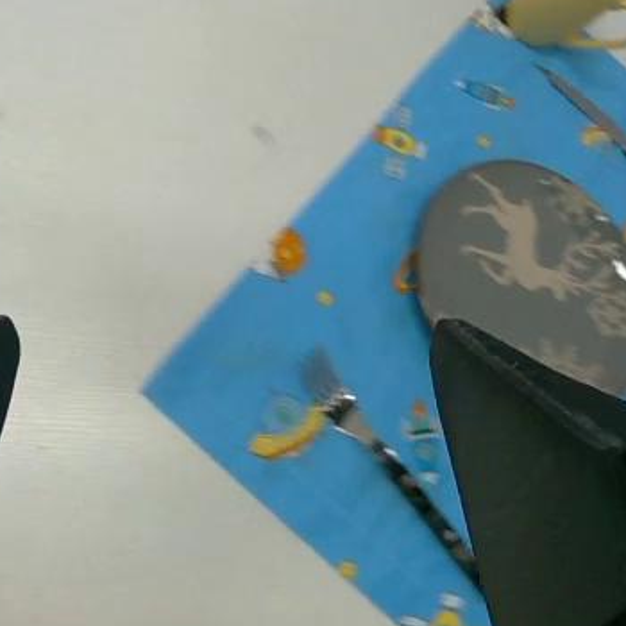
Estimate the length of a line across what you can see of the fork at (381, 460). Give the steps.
Real size ≈ 18.4 cm
Opposite edges: (306, 356), (468, 579)
Size in pixels = √((468 - 306)² + (579 - 356)²) = 276 px
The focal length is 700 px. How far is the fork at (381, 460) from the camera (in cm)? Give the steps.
Distance = focal length × real size / size in pixels = 700 × 18.4 / 276 = 46.7 cm
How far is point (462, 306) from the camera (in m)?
0.528
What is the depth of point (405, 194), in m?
0.555
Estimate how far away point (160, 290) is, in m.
0.472
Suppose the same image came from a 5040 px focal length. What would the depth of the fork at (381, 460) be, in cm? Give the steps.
Distance = focal length × real size / size in pixels = 5040 × 18.4 / 276 = 336.0 cm
